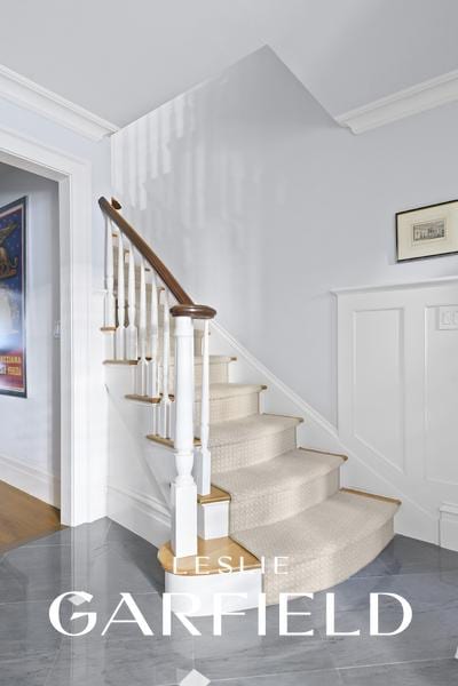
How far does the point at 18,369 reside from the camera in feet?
11.1

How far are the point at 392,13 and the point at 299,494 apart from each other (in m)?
2.27

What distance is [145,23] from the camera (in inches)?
76.8

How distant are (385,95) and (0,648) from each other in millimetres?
3084

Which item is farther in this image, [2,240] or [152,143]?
[152,143]

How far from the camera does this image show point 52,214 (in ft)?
10.0

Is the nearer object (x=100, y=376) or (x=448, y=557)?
(x=448, y=557)

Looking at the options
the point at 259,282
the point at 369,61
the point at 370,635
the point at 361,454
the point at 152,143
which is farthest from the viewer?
the point at 152,143

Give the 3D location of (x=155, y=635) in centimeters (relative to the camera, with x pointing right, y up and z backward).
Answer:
(-27, -108, -159)

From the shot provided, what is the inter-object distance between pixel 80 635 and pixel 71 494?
43.7 inches

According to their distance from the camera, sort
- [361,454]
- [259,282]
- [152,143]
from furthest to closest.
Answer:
[152,143] > [259,282] > [361,454]

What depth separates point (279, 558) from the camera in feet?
5.91

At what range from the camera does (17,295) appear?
3.38 m

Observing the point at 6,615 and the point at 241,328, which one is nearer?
the point at 6,615

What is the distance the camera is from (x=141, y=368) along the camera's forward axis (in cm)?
248

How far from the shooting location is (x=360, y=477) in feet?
8.56

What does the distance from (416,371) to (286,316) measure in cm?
95

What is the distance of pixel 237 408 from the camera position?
2854 millimetres

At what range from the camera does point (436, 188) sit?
234 centimetres

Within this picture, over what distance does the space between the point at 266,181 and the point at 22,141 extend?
5.25 ft

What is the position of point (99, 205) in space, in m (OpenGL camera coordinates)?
(-0.83, 0.88, -2.78)

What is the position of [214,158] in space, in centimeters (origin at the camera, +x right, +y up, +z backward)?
(-12, 151, -353)

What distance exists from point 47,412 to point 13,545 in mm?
991
